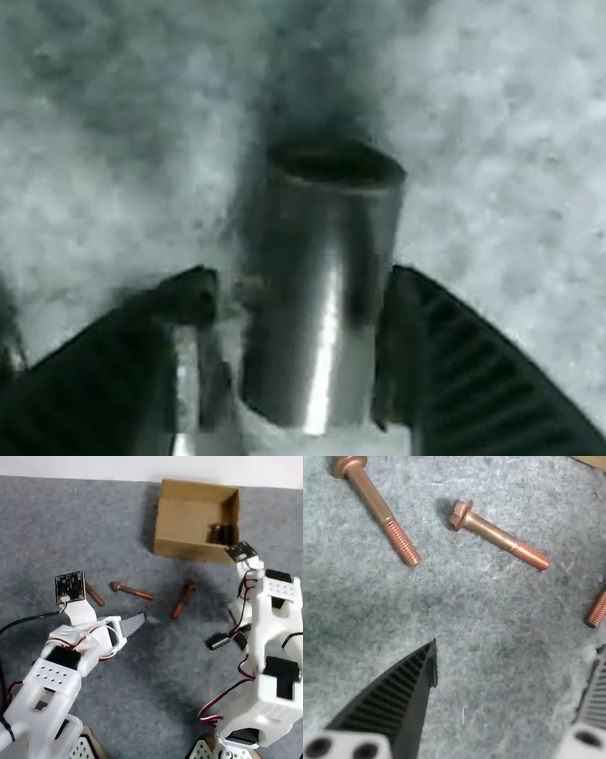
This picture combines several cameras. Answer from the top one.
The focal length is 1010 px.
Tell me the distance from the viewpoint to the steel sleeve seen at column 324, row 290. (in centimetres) Around 12.3 centimeters
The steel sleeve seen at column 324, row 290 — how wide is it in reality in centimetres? Around 1.7 centimeters
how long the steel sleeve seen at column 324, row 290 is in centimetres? Around 3.6 centimeters
